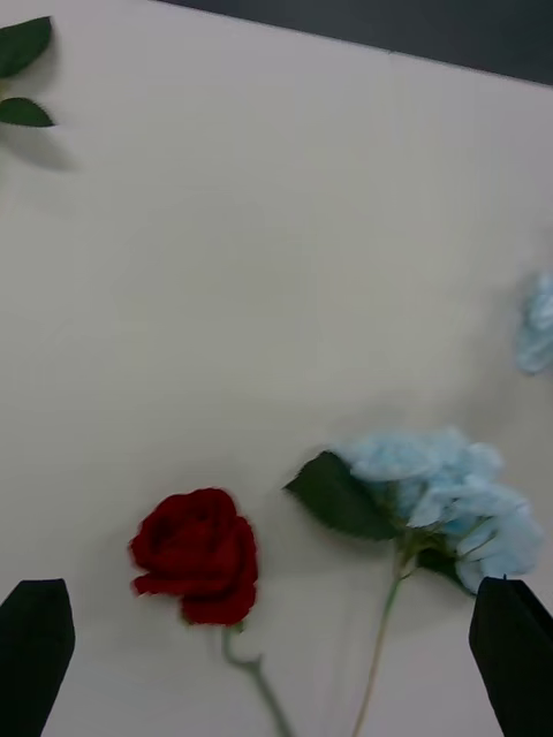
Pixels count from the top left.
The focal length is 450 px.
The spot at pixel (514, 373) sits 459 mm from the camera.
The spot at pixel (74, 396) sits 326 mm from the camera.
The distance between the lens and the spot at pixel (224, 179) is 389 mm.
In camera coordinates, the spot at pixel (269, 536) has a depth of 356 mm.
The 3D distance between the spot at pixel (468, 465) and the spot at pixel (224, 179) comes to 313 mm.
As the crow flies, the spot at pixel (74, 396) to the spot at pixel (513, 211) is 480 mm.
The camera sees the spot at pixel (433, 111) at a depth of 477 mm.
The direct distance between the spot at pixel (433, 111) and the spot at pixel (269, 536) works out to 459 mm.
